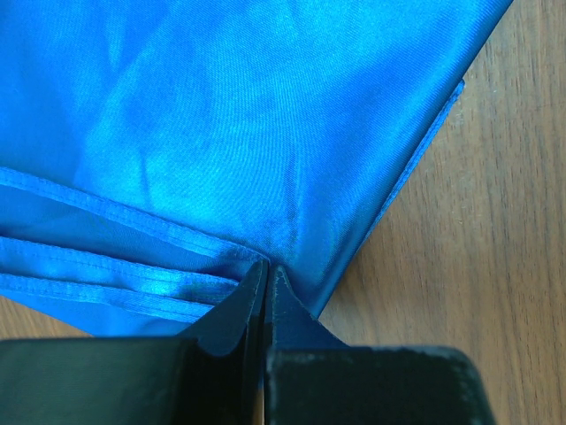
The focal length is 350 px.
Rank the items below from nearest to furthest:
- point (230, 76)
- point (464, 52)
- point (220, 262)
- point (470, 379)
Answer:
1. point (470, 379)
2. point (464, 52)
3. point (230, 76)
4. point (220, 262)

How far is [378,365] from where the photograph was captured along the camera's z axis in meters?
0.032

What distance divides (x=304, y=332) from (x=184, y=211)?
0.304 ft

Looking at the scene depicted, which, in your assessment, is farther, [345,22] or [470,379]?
[345,22]

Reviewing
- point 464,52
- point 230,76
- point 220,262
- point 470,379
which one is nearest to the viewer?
point 470,379

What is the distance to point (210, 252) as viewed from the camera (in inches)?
5.96

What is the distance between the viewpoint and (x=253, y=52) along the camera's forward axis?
0.128 metres

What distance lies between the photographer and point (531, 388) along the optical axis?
0.140 metres

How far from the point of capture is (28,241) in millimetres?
172

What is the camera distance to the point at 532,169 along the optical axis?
121mm

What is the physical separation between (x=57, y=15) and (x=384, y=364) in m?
0.181

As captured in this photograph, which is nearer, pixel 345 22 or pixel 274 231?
pixel 345 22

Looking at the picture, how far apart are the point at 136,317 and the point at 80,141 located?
0.088 meters

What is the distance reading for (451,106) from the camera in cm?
12.1

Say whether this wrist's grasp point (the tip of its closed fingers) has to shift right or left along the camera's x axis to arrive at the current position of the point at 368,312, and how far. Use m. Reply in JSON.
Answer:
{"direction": "right", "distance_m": 0.043}

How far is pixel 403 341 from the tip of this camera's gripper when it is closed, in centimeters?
6.5

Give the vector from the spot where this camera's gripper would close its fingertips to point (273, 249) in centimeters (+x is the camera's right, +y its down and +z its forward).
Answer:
(0.2, -1.0, -0.4)

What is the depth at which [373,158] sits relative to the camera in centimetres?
12.6

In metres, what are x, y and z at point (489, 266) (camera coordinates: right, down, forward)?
(0.078, 0.020, 0.132)

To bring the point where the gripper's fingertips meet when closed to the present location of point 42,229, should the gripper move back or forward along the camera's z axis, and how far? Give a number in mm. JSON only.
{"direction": "forward", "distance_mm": 23}

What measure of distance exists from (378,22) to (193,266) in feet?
0.400

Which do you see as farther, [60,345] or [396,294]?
[396,294]

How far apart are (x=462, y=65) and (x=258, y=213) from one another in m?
0.090

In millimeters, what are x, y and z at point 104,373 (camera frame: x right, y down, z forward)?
(-17, 14, 31)

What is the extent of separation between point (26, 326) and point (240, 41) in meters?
0.201

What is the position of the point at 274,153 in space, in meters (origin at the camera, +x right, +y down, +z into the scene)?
(-0.006, -0.024, 0.135)

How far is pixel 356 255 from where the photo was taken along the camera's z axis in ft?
0.470
